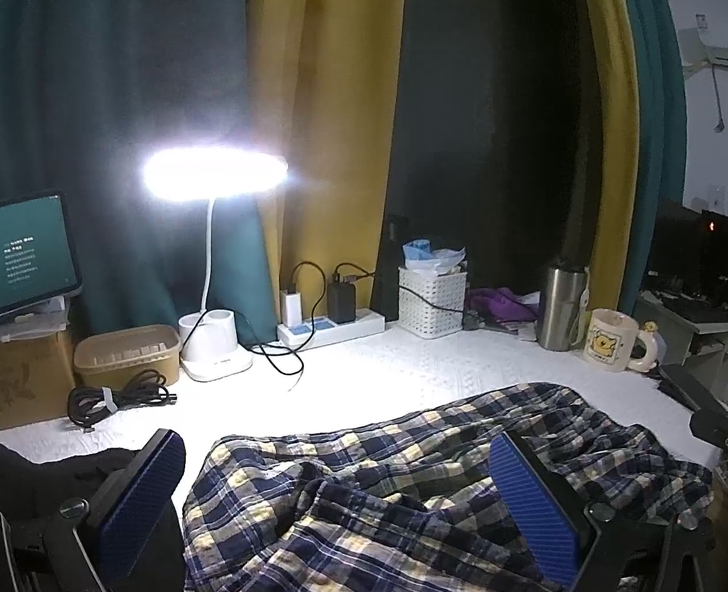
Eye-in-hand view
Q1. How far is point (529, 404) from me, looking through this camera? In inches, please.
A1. 15.3 inches

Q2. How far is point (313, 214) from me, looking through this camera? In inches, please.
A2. 22.6 inches

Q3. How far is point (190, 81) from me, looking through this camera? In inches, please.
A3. 14.3 inches

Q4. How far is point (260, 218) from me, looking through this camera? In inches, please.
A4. 18.7 inches

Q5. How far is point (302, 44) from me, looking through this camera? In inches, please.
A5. 17.6 inches

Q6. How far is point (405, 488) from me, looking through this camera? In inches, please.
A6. 10.9 inches

